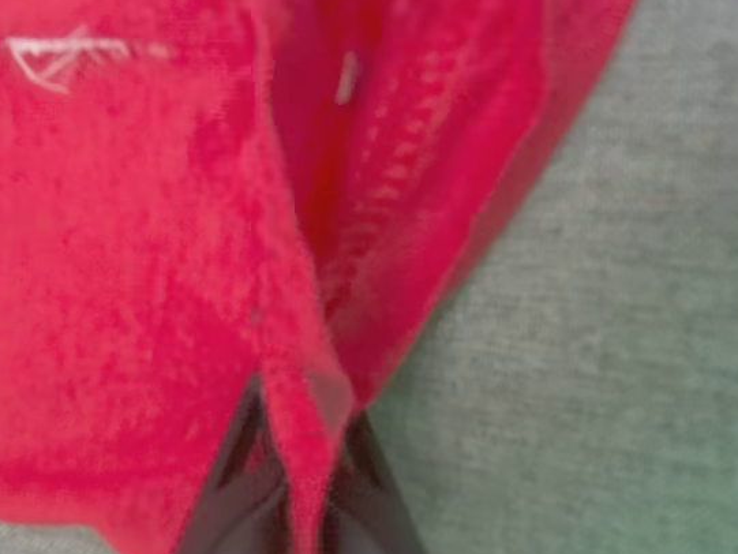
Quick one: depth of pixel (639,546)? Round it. 8 cm
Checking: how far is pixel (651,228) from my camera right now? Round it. 8 cm
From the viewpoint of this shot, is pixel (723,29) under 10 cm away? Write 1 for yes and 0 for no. 1
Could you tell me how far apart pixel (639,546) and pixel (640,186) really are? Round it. 4 cm
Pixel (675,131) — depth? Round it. 8 cm
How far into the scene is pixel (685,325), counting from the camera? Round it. 8 cm
